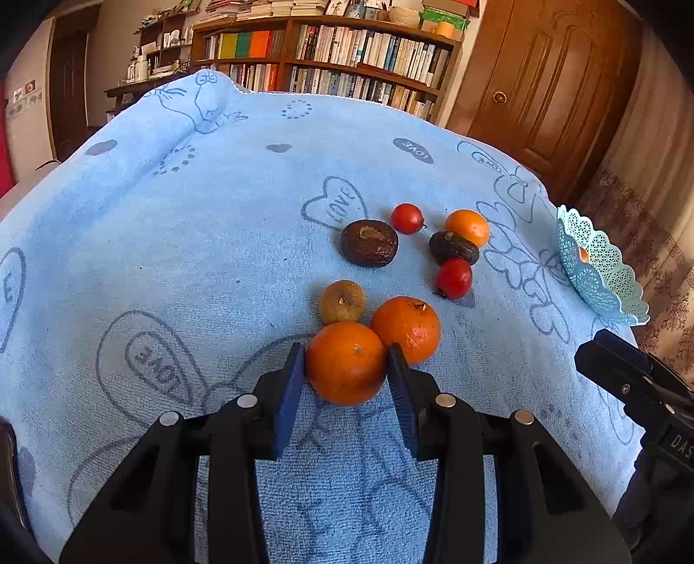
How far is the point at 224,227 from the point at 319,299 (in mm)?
91

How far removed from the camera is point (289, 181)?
0.759ft

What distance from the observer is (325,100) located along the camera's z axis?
40.2cm

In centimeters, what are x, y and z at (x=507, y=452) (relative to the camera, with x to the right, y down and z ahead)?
(4.9, 5.1, 5.7)

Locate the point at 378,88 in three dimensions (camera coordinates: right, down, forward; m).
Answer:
(0.160, -0.909, 0.987)

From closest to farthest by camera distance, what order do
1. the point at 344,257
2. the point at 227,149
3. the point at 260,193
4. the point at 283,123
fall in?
the point at 344,257 < the point at 260,193 < the point at 227,149 < the point at 283,123

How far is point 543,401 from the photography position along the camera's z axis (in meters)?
0.140

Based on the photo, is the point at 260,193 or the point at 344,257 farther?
the point at 260,193

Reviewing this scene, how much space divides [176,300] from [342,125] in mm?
361

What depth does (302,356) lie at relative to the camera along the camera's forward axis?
11.4 centimetres

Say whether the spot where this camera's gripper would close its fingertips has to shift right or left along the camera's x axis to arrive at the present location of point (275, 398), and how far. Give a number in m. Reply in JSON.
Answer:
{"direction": "left", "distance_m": 0.022}

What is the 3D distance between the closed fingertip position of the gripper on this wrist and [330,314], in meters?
0.021

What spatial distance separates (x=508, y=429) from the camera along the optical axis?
2.46 inches

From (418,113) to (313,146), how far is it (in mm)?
987

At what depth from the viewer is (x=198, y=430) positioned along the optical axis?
6.7 centimetres

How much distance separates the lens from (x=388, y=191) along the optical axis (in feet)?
0.848

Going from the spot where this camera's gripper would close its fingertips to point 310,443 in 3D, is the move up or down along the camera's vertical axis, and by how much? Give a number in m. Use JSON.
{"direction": "down", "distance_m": 0.037}

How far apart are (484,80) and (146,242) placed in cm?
145.1

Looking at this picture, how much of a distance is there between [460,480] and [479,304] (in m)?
0.165

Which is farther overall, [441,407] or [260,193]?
[260,193]

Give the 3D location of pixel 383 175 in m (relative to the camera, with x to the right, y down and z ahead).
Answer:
(0.044, -0.121, 0.278)

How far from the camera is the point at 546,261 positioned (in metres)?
0.265

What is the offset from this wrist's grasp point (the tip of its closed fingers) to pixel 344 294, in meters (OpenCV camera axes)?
(0.001, -0.029, 0.010)

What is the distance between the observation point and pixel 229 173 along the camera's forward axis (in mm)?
222

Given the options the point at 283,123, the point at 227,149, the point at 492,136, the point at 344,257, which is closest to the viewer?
the point at 344,257

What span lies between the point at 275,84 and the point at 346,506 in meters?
1.597

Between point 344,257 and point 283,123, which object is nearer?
point 344,257
